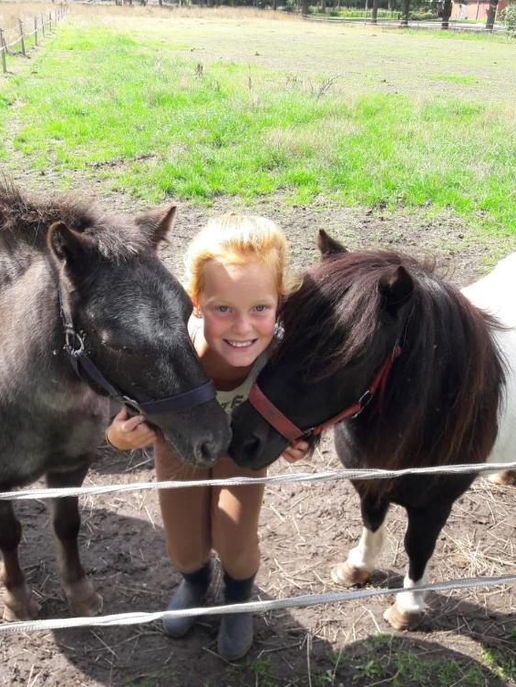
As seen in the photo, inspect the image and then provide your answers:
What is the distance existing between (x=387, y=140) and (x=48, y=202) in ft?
30.0

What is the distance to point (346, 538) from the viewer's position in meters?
3.10

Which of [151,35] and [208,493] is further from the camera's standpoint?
[151,35]

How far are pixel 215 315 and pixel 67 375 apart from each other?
1.97 ft

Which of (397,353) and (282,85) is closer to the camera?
(397,353)

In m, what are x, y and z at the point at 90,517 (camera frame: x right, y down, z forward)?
(-0.97, 1.01, 3.15)

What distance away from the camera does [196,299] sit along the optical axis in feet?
6.47

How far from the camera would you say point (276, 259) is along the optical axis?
1.87m

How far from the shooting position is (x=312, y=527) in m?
3.16

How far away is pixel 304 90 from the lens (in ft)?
46.1

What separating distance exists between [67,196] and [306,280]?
0.94m

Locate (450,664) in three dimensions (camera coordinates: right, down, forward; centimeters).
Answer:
(85, 142, 239)

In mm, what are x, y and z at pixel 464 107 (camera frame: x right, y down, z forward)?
(4735, -5395, 12921)

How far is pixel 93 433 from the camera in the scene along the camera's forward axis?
2.33 m

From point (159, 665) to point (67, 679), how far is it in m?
0.39

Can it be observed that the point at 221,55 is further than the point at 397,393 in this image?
Yes

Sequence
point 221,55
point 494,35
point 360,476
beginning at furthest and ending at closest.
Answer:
point 494,35, point 221,55, point 360,476

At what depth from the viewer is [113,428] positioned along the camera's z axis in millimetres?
1895

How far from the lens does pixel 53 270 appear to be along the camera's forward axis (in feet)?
6.34

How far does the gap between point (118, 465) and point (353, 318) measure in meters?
2.33

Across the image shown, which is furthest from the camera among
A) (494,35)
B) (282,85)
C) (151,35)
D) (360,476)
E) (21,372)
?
(494,35)

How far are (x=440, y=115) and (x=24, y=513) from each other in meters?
12.1

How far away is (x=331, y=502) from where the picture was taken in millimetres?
3336
